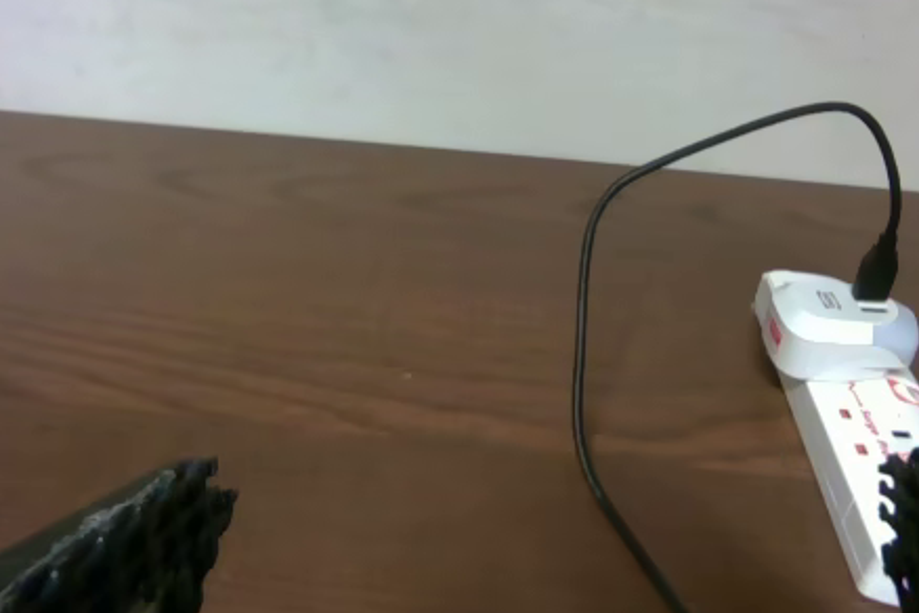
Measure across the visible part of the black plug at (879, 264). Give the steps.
Actual size: about 3.5 cm
Opposite edges: (867, 301), (890, 234)
Size in the image = sqrt((890 - 867)^2 + (301 - 234)^2) = 71 px
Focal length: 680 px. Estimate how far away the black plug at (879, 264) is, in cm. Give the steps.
Depth = focal length * actual size / size in the image = 680 * 3.5 / 71 = 33.5 cm
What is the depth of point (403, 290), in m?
0.422
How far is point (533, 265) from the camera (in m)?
0.454
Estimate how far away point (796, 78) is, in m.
0.568
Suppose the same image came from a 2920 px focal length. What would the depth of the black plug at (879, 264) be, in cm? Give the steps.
Depth = focal length * actual size / size in the image = 2920 * 3.5 / 71 = 143.9 cm
